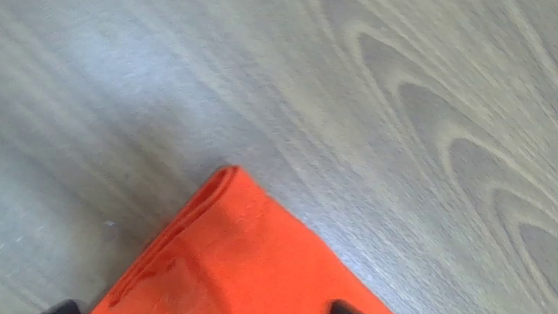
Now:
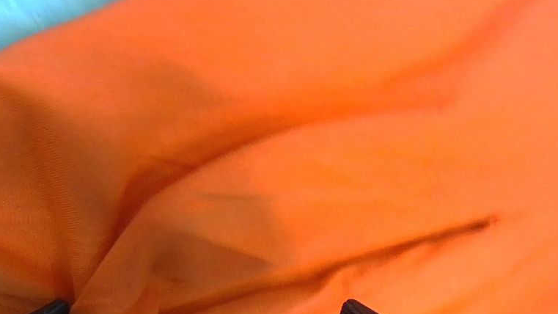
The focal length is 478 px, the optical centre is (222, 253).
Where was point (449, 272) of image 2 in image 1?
out of view
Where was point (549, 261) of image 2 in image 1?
out of view
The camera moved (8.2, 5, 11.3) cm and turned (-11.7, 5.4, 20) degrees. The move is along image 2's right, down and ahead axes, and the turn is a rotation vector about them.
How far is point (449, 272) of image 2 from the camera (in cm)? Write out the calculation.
Match in image 1: out of view, so can't triangulate
Estimated depth ≈ 20.1 cm
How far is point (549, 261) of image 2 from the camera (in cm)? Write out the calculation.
Match in image 1: out of view, so can't triangulate
Estimated depth ≈ 23.1 cm
